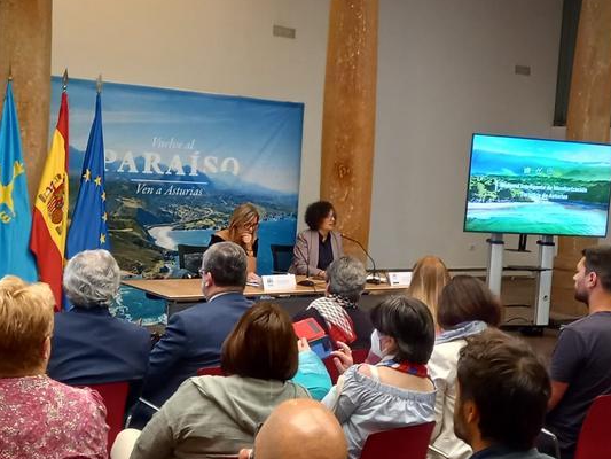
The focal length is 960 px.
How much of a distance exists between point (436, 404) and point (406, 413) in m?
0.32

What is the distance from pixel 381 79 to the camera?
11.5 meters

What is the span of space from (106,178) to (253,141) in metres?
1.76

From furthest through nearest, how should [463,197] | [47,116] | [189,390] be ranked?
[463,197]
[47,116]
[189,390]

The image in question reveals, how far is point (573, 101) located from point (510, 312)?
235 centimetres

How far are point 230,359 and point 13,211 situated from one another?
3.57m

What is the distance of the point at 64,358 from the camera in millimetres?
3315

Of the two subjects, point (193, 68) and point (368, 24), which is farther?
point (193, 68)

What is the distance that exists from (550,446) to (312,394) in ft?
3.10

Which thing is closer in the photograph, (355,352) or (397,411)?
(397,411)

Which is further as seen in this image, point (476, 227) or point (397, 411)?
point (476, 227)

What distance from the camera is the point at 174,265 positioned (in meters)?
9.73

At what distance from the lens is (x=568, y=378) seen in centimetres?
353

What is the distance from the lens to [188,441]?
2554mm

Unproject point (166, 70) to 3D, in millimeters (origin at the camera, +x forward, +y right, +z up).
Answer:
(9696, -1379, 1589)

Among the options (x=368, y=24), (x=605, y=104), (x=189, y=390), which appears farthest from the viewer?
(x=605, y=104)

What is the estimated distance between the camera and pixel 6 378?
2.29 meters

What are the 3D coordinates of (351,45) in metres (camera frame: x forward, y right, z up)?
(8.05, 0.39, 1.55)

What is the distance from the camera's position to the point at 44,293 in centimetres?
239

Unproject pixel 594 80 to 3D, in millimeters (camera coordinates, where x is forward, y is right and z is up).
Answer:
(9777, 3002, 1542)

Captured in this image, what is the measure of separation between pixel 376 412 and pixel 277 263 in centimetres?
547

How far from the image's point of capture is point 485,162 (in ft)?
28.5

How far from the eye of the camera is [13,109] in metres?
5.91
